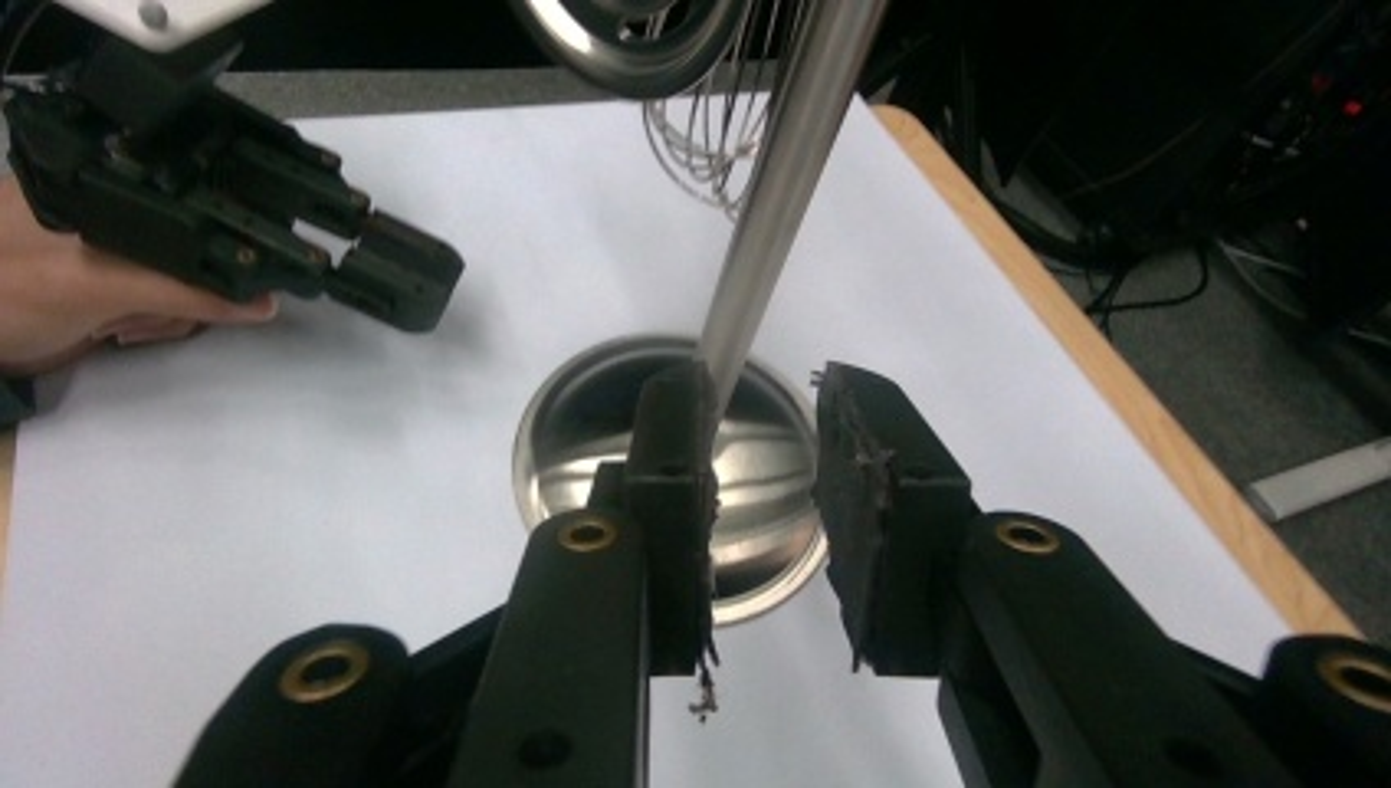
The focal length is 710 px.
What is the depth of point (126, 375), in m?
0.293
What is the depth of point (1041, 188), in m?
1.574
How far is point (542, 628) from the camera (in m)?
0.060
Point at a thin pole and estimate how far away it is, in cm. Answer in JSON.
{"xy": [782, 198], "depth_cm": 19.3}
